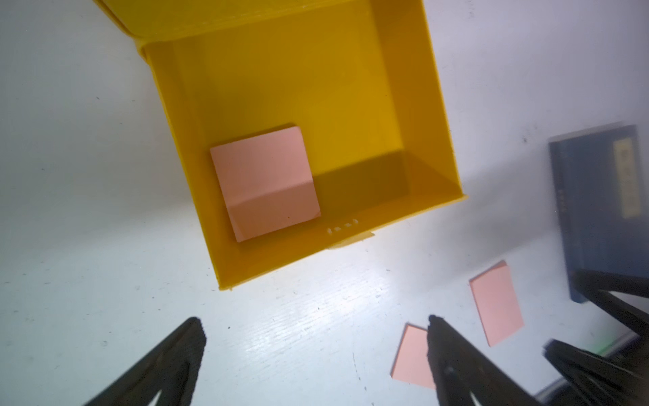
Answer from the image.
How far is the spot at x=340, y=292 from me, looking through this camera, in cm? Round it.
About 22 centimetres.
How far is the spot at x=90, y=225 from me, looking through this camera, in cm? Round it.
About 18 centimetres.
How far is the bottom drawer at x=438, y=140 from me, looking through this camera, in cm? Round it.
About 18 centimetres.
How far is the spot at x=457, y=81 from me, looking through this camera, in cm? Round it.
About 25 centimetres.
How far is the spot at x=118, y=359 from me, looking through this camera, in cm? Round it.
About 18 centimetres.
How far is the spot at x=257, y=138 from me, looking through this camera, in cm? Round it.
About 20 centimetres.
